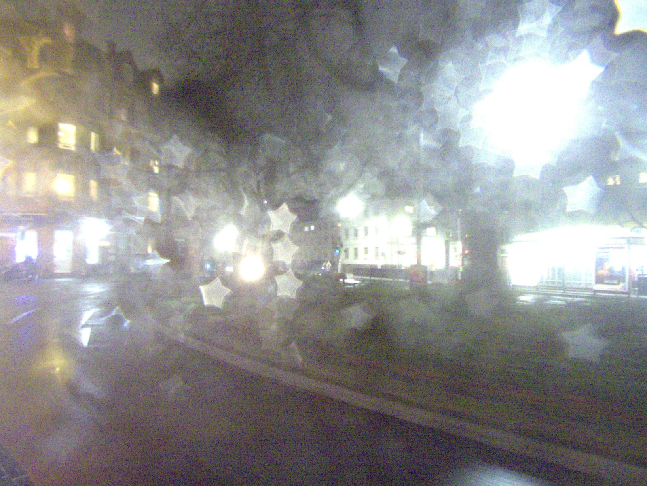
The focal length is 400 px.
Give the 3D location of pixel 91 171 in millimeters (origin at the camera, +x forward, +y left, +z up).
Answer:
(29867, 17602, 5281)

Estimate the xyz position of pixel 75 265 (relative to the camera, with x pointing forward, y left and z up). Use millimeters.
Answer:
(28393, 17922, -1540)

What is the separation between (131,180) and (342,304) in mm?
24947

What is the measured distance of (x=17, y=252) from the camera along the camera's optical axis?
2740 centimetres

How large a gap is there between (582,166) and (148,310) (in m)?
51.9

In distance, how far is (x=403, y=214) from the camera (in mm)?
56789

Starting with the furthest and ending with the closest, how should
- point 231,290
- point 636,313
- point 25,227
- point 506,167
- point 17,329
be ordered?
point 506,167, point 25,227, point 231,290, point 17,329, point 636,313

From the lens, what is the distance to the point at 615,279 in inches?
681

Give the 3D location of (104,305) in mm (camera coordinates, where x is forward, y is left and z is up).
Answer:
(12735, 7085, -1964)

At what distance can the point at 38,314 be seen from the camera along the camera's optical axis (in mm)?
9941

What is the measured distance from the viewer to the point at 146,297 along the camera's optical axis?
1557 cm

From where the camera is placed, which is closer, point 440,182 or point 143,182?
point 143,182

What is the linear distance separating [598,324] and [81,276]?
31.1 metres

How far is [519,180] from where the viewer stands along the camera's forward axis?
55.9m

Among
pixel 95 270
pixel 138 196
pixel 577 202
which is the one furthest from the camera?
pixel 577 202

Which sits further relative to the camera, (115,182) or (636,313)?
(115,182)

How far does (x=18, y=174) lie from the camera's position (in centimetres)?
2731

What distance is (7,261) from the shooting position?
88.5ft

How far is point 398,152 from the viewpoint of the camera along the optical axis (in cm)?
1148

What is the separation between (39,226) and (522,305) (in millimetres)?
30948

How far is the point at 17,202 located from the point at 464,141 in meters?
31.3

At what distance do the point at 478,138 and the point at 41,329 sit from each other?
30.1 ft

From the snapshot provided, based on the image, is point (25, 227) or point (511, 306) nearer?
point (511, 306)
